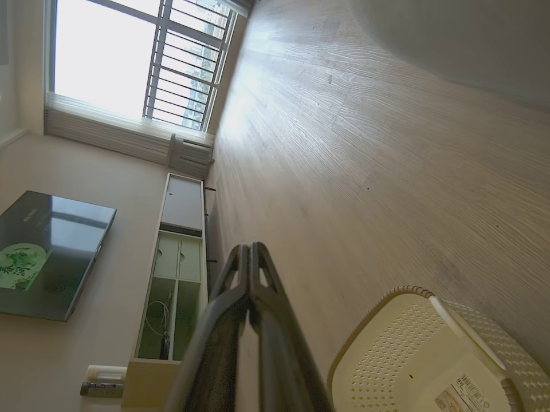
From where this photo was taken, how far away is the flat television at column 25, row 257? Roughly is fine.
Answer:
1.7 m
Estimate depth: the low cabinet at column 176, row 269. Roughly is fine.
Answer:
1.7 m
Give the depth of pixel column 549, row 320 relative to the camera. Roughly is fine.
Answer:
0.4 m
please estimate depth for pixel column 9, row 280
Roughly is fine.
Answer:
1.5 m
